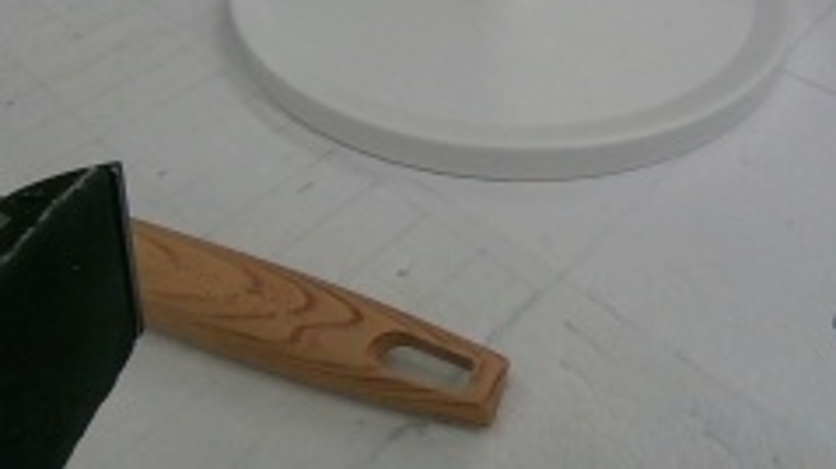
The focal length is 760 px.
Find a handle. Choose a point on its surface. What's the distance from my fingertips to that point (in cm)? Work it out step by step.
Where the fingertips would meet: at (464, 204), depth ≈ 11.2 cm
Handle: at (313, 327), depth ≈ 16.6 cm
Ahead = object depth - fingertip depth = 16.6 - 11.2 = 5.4 cm
Right of the fingertips ≈ -2.9 cm
Down from the fingertips ≈ 3.0 cm
Distance = √(ahead² + right² + down²) = √(5.4² + (-2.9)² + 3.0²) = 6.8 cm
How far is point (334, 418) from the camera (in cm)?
16.7
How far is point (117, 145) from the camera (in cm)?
23.5
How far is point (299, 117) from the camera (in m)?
0.240
